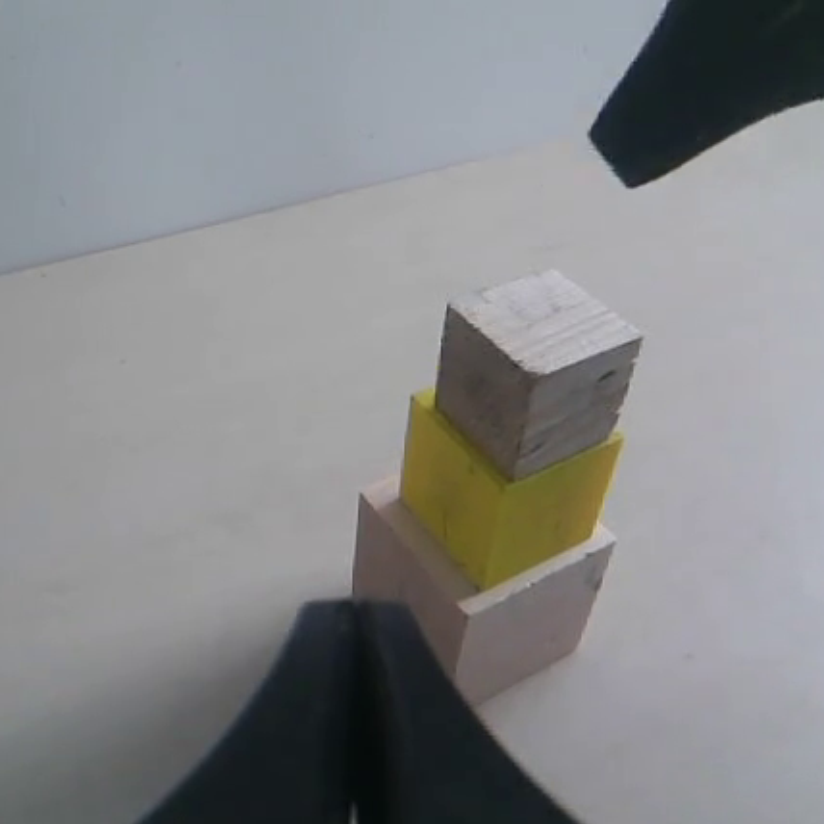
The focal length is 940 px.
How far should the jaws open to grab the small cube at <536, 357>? 0.074 m.
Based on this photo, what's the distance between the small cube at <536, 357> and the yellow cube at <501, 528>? 0.074 m.
